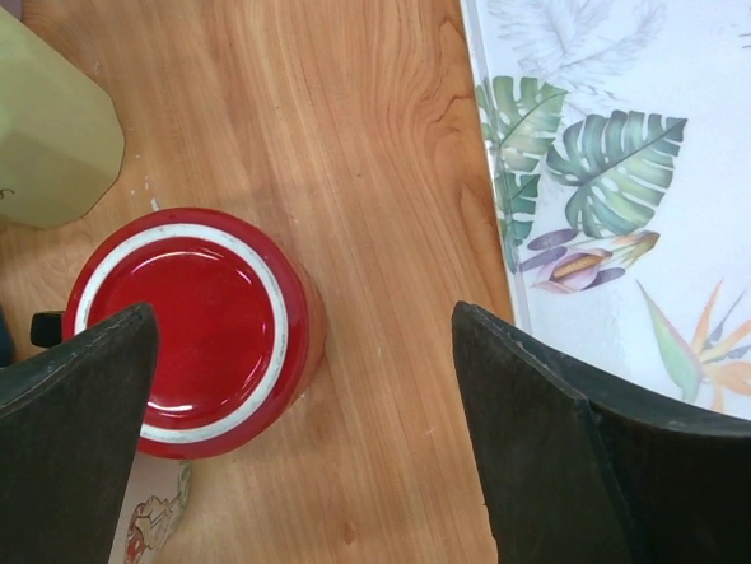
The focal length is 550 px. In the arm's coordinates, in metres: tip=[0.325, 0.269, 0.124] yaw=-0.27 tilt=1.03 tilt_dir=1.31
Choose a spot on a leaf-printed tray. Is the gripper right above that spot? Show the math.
Leaf-printed tray: at (662, 60)
Where the gripper would land: (288, 323)
Offset right in the picture ≈ 0.170 m
Offset up in the picture ≈ 0.123 m
Picture right, in the arm's axes = (cos(yaw), sin(yaw)) = (cos(-0.27), sin(-0.27)) = (0.964, -0.267)
Picture up, in the arm's axes = (-sin(yaw), cos(yaw)) = (0.267, 0.964)
Move = offset right × picture right + offset up × picture up = 0.170 × (0.964, -0.267) + 0.123 × (0.267, 0.964) = (0.197, 0.073) m
New position = tip + move = (0.325, 0.269) + (0.197, 0.073) = (0.522, 0.342) m
Distance to move = √(0.197² + 0.073²) = 0.210 m
Lined up (within 0.02 m)? 0.210 ≥ 0.02, so no
